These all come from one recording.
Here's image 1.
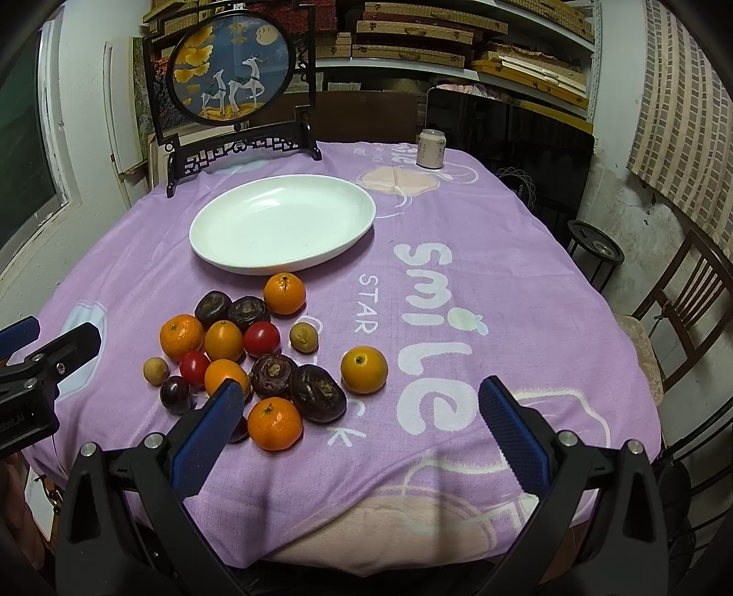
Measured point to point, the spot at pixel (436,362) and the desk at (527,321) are 11.9 centimeters apart.
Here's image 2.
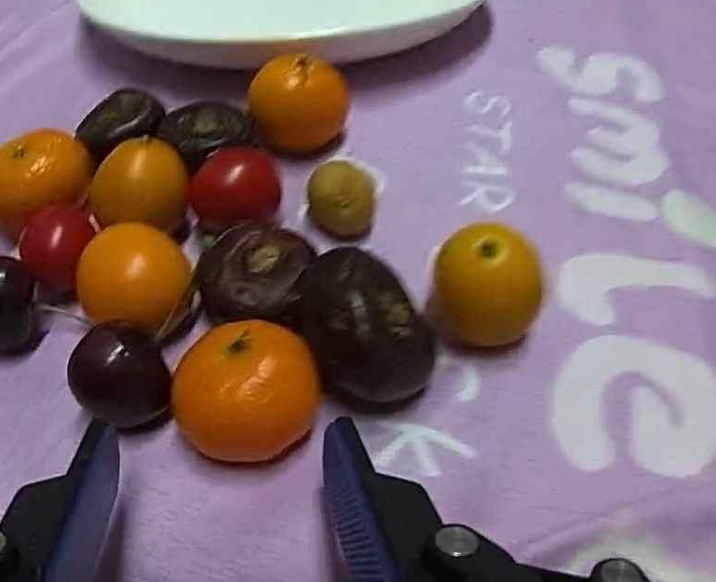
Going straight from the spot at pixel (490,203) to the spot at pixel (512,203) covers 0.9 centimeters.
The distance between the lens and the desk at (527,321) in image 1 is 26.2 centimeters.
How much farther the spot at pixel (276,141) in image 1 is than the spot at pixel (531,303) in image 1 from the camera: 33.6 centimeters.
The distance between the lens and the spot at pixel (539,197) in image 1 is 121.8 centimeters.
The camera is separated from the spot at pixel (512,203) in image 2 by 21.5 centimeters.
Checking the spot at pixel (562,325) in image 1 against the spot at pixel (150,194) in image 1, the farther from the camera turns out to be the spot at pixel (150,194) in image 1.
